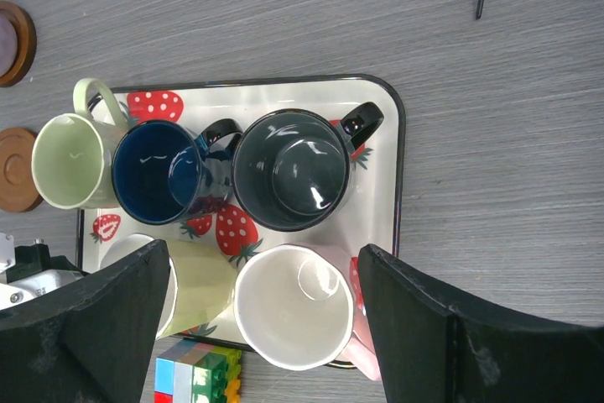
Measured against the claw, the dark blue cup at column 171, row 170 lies left.
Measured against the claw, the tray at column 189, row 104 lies left.
